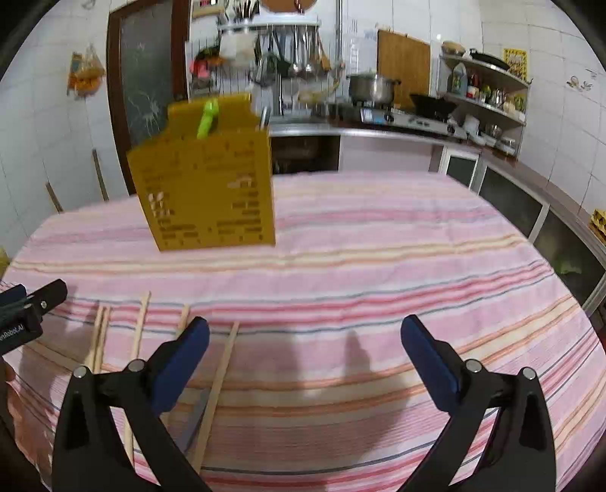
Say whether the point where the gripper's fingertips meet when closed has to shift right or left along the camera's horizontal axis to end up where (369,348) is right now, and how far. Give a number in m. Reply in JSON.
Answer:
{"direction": "right", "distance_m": 0.048}

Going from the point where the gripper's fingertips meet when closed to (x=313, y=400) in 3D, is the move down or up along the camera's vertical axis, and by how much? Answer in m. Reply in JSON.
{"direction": "down", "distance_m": 0.064}

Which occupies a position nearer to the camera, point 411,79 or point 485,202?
point 485,202

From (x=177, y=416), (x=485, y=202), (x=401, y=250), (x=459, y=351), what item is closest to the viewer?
(x=177, y=416)

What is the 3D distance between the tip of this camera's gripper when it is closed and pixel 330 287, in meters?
0.08

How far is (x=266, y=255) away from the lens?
24.6 centimetres

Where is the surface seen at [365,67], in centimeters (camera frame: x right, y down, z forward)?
(39.8, -117.7, 114.4)

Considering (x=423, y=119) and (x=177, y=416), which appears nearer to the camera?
(x=177, y=416)

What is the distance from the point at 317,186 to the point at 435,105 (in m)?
1.19

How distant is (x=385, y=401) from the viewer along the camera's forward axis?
126 millimetres

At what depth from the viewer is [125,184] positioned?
135.9cm

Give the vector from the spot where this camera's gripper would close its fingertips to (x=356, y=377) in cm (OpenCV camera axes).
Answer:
(3.6, 5.3, 1.4)

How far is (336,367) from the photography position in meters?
0.15

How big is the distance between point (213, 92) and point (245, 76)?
8.52 inches

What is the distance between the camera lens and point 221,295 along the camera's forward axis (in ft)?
0.65

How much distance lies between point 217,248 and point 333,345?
0.17m

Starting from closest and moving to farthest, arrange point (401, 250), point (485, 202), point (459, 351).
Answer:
1. point (459, 351)
2. point (401, 250)
3. point (485, 202)

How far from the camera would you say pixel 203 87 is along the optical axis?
99.1cm

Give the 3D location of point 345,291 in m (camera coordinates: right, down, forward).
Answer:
(0.037, 0.039, 0.204)

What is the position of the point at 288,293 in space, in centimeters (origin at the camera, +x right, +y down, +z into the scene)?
(-1.4, 4.0, 20.3)

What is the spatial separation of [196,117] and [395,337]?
0.31m

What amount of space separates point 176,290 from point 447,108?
4.938 feet

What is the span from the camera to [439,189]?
38.2 cm

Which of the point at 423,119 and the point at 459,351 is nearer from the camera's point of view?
the point at 459,351

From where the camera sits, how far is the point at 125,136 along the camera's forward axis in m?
1.15

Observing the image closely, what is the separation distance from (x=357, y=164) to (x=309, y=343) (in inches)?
40.04

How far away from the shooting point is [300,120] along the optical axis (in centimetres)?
107.5
